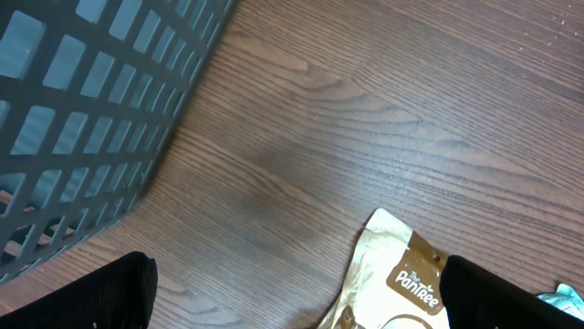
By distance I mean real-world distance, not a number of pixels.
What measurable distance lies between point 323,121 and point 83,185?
21.9 centimetres

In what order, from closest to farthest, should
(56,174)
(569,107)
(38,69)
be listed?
(38,69) → (56,174) → (569,107)

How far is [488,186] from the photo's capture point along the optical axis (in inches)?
12.00

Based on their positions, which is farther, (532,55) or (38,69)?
(532,55)

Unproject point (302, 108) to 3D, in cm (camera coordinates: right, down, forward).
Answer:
(0.9, -6.1, 31.8)

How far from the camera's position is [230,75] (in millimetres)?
324

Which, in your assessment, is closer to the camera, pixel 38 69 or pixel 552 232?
pixel 38 69

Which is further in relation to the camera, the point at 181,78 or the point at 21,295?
the point at 21,295

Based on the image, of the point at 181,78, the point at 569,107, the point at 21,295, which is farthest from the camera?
the point at 21,295

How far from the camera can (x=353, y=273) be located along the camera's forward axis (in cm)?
31.2

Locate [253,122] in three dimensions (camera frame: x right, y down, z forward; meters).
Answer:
(-0.044, -0.047, 0.323)

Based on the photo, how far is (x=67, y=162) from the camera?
0.574 ft

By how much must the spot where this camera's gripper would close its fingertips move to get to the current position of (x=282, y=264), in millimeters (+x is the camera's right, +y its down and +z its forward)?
(-11, 75, 230)

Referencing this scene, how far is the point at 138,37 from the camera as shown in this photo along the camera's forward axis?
0.617ft

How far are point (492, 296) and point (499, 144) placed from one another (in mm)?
288

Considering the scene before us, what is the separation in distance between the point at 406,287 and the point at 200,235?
0.741 feet

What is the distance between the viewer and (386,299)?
0.295 m

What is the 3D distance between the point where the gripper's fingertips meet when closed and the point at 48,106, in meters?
0.143

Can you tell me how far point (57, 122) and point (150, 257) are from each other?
0.229 m

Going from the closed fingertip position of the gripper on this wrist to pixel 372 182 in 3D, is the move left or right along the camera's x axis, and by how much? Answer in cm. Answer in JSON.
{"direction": "right", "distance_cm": 8.5}

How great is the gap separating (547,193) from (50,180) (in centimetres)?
42.3

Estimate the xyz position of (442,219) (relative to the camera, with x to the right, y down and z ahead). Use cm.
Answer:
(15.6, 5.7, 30.9)

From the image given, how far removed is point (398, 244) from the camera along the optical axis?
29.9cm

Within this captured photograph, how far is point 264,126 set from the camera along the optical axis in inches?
12.70

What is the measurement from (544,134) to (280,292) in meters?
0.322

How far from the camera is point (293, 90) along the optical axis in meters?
0.319

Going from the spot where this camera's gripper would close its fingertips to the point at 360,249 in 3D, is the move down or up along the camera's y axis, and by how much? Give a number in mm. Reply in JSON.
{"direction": "down", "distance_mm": 54}
